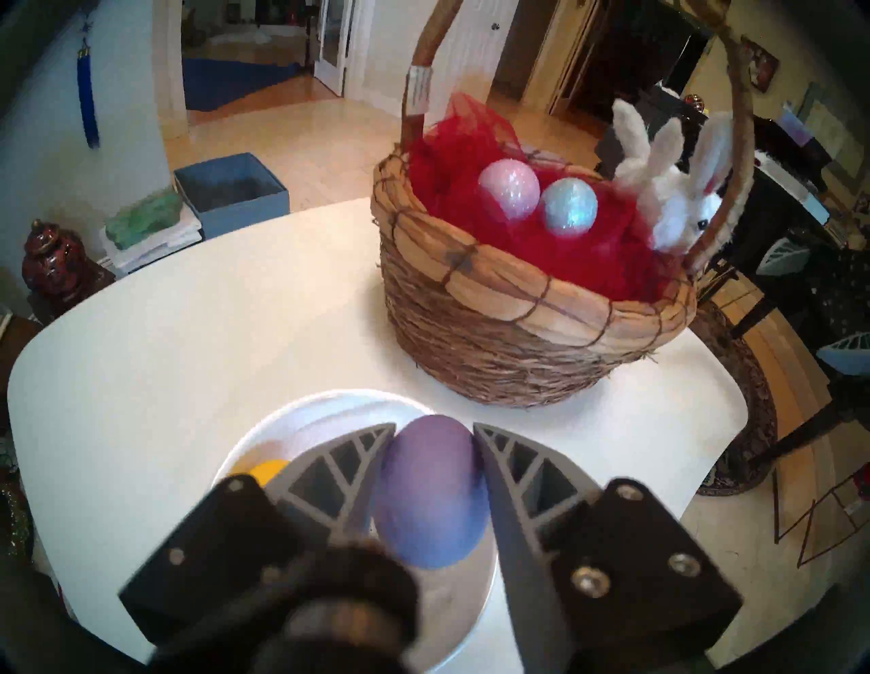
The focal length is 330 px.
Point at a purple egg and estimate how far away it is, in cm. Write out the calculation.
Position in the image: (430, 492)
Edges: (416, 419), (440, 567)
Size in pixels = √((440 − 416)² + (567 − 419)²) = 150 px
Physical size ≈ 5.1 cm
Distance from the camera = focal length × physical size / size in pixels = 330 × 5.1 / 150 = 11.2 cm
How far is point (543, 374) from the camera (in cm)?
20.3
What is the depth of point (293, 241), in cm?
31.9
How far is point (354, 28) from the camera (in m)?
2.366
